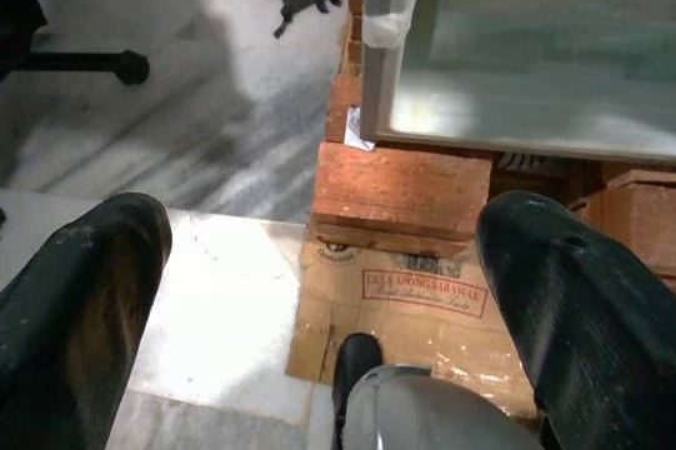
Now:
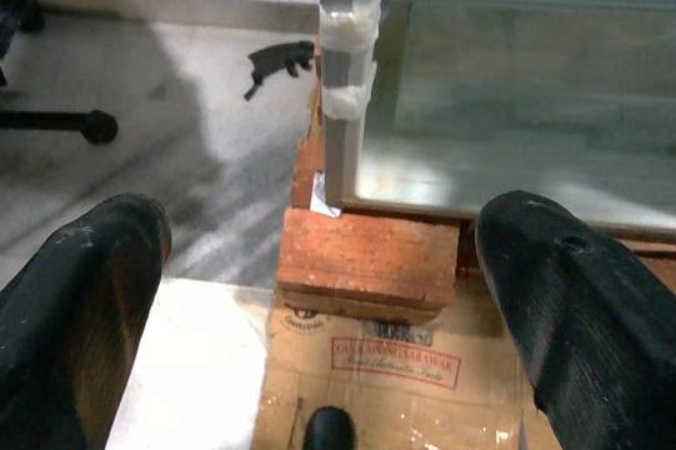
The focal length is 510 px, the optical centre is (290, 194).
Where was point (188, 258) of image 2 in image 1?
[222, 194]
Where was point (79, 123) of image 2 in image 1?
[112, 64]
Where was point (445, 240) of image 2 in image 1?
[477, 172]
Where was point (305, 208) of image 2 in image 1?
[339, 142]
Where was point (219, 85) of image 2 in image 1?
[248, 23]
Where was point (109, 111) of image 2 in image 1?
[140, 52]
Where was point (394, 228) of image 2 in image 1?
[426, 161]
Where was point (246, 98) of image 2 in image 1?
[276, 35]
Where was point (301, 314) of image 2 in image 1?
[333, 247]
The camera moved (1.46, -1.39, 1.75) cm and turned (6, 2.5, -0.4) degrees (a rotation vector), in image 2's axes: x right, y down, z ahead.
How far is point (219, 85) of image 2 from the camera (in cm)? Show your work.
Same point in image 1: (248, 23)
Lens distortion: small
Without the rotation = (248, 23) rotated by (-6, -2.5, 0.4) degrees = (228, 80)
Parallax in x = 228 - 219 = 9 px, too small to triangulate
Depth: about 90.6 cm
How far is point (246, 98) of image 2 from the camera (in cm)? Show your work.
Same point in image 1: (276, 35)
Lens distortion: small
Without the rotation = (276, 35) rotated by (-6, -2.5, 0.4) degrees = (255, 92)
Parallax in x = 255 - 246 = 9 px, too small to triangulate
Depth: about 89.3 cm
